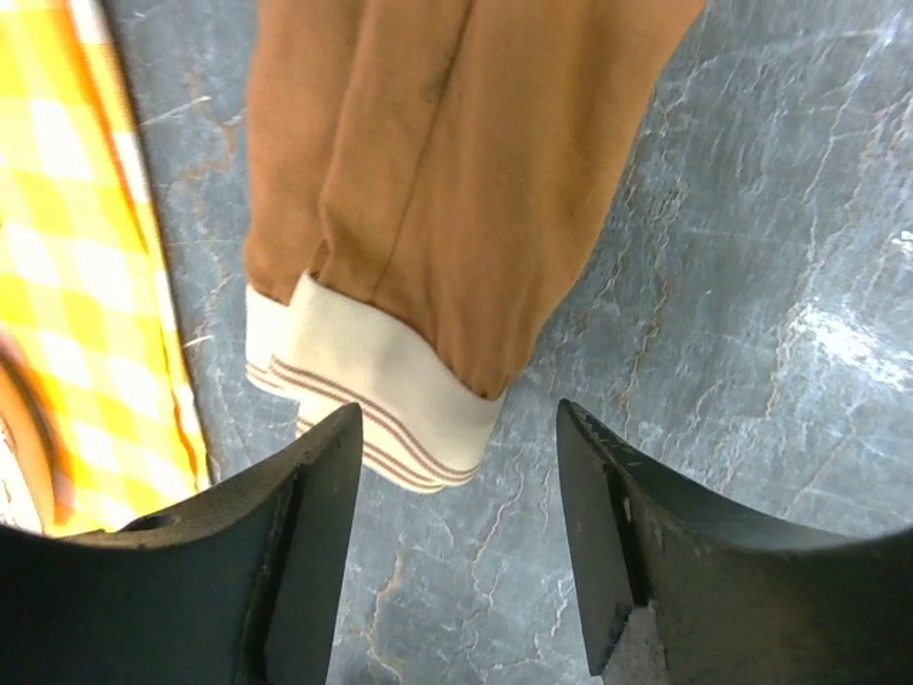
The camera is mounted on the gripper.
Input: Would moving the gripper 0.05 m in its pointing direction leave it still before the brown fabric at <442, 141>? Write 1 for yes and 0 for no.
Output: 0
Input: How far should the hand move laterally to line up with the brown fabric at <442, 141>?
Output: 0.003 m left
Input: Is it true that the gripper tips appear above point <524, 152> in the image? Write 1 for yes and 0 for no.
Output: 0
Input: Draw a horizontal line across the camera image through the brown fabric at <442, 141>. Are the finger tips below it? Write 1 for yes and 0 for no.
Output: 1
